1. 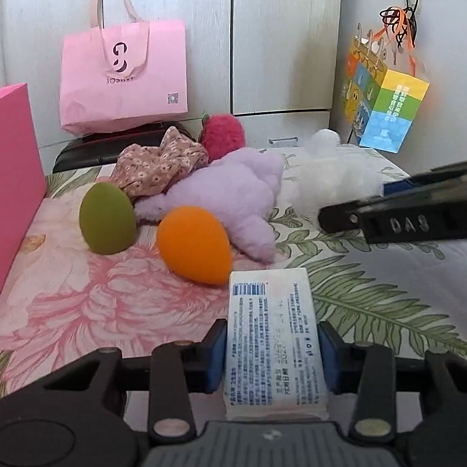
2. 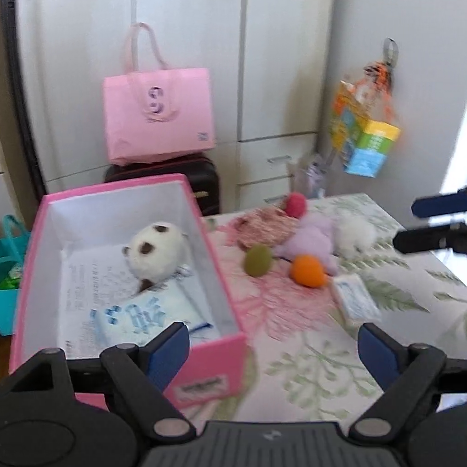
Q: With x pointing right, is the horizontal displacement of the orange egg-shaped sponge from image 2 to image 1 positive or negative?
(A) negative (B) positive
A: A
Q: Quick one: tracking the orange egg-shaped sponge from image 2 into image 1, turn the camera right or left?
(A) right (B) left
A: B
